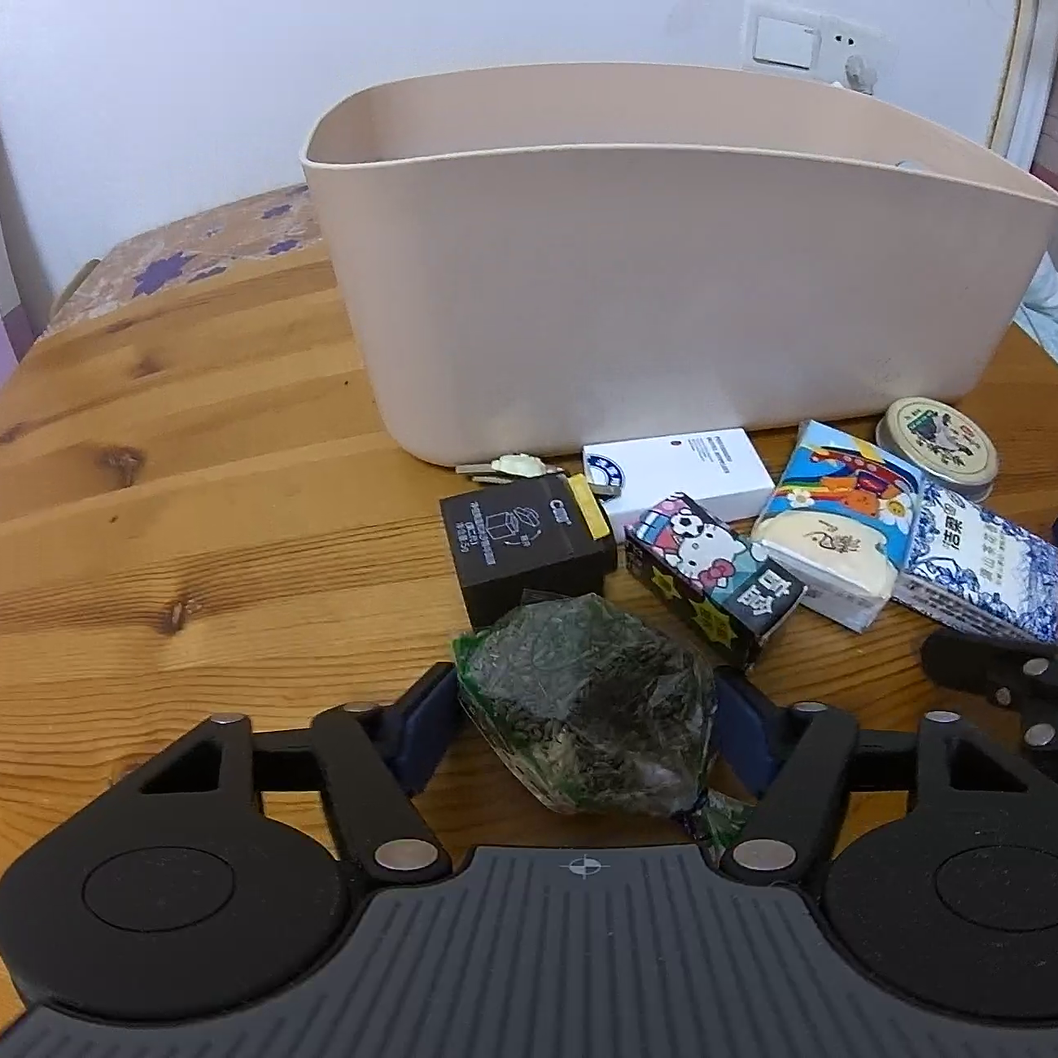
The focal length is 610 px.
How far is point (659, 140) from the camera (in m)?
0.296
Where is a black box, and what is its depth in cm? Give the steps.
Location: (519, 546)
Edges: (454, 565), (607, 522)
Size in the image = √((607 − 454)² + (565 − 522)²) = 159 px
Physical size ≈ 4.3 cm
Depth = focal length × physical size ÷ size in the image = 610 × 4.3 ÷ 159 = 16.5 cm
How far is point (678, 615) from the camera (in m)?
0.177
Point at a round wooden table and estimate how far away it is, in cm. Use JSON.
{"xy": [181, 505], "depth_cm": 21.0}
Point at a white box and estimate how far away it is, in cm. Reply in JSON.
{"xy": [682, 481], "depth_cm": 20.0}
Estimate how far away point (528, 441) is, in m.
0.203
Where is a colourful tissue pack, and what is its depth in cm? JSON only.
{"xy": [837, 530], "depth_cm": 17.7}
